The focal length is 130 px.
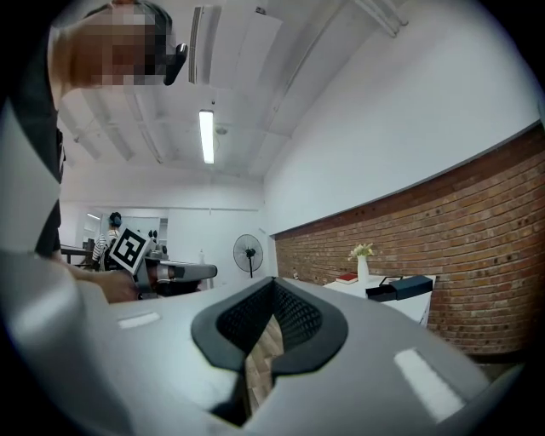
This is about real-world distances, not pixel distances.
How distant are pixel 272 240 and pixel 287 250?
72.6cm

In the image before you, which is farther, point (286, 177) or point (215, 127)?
point (286, 177)

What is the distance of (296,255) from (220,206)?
2.18 meters

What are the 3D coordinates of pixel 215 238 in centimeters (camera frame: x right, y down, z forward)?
(-142.3, 58.4, 288.7)

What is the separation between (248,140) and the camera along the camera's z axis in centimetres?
234.2

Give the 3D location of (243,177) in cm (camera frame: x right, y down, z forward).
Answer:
(-88.0, -103.0, 349.7)

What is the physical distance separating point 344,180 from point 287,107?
147.4 cm

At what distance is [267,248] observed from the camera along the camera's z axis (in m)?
3.19

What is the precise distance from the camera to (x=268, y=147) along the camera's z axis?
2526mm

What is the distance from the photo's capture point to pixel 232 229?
3.07m

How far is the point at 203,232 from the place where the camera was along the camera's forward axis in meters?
2.82

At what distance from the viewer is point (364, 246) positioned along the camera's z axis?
3.068 ft

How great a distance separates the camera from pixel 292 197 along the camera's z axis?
2.16 m

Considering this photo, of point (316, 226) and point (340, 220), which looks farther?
point (316, 226)

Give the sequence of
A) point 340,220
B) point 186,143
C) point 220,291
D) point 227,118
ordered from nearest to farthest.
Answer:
point 220,291, point 340,220, point 227,118, point 186,143

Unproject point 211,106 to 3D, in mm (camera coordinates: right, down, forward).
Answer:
(-1057, -1809, 1658)

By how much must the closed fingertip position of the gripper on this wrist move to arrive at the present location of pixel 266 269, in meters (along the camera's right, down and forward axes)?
(-0.196, 1.352, 2.955)

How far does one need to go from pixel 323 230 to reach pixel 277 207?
129.7 centimetres

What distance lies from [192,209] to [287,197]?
2.34 m

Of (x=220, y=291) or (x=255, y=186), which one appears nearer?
(x=220, y=291)

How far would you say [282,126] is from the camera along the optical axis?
2.00m

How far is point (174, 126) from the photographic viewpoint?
1859 mm

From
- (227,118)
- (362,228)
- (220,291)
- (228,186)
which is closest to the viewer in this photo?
(220,291)

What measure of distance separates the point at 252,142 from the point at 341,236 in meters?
2.34

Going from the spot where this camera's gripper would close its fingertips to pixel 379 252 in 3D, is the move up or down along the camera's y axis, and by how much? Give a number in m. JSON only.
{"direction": "down", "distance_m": 0.299}

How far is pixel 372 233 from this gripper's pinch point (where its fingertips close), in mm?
1317

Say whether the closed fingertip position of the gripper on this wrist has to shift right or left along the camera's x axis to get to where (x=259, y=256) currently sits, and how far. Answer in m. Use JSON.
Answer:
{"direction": "left", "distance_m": 0.328}
